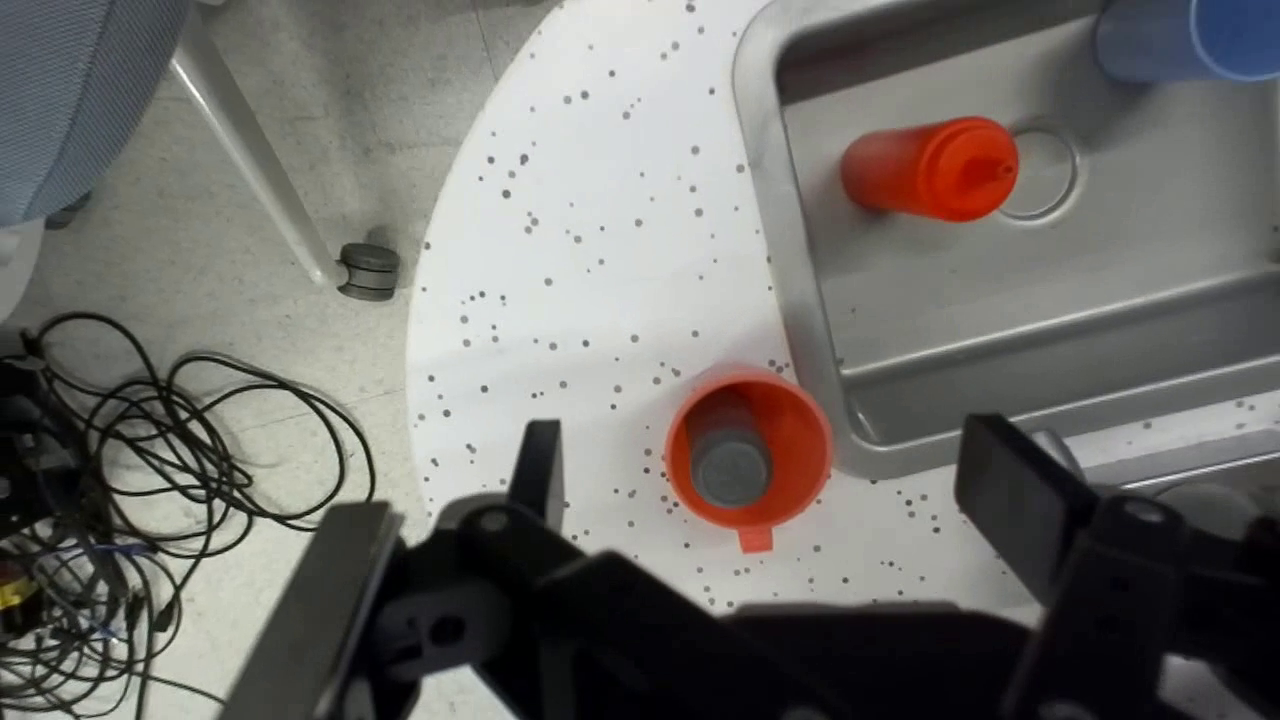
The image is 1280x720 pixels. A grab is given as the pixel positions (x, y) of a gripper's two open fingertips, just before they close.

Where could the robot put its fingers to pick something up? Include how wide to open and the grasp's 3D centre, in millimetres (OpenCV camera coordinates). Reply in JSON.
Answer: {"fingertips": [[926, 243], [931, 95]], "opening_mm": 50, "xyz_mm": [100, -66, 255]}

